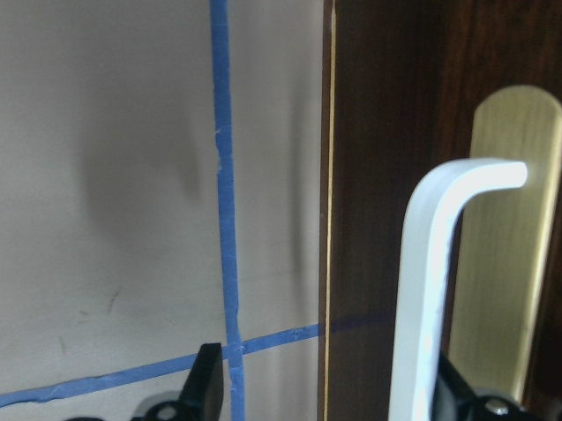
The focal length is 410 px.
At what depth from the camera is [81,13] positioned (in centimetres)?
20.3

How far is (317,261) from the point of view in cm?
28.7

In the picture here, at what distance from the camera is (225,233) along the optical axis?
10.13 inches

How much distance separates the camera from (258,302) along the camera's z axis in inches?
10.91

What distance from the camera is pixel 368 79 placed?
0.199 meters

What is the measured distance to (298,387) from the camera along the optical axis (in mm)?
306

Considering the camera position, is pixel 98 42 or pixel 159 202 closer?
pixel 98 42

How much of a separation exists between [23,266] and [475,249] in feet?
0.721

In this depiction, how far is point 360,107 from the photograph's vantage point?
207 mm

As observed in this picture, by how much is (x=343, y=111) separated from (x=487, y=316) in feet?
0.444

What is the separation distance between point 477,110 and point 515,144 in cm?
1.9

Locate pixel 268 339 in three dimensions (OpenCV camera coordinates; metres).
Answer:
(-0.009, 0.090, 0.287)

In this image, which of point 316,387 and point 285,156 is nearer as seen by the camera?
point 285,156

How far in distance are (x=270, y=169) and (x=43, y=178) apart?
0.126 m

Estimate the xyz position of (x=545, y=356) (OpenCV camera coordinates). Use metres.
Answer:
(0.081, 0.044, 0.123)

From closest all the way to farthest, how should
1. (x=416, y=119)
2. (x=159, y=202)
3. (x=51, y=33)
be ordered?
(x=416, y=119) < (x=51, y=33) < (x=159, y=202)

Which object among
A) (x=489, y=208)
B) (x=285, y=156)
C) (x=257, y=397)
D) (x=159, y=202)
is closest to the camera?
(x=489, y=208)

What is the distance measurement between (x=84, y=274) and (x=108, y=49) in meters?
0.122

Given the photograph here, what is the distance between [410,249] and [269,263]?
156 mm

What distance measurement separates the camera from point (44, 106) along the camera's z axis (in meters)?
0.206

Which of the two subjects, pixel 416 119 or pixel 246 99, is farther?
pixel 246 99

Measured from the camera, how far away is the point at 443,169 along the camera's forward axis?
12.2 cm

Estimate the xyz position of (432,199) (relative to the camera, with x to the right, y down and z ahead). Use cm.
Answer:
(4.4, -0.3, 11.8)
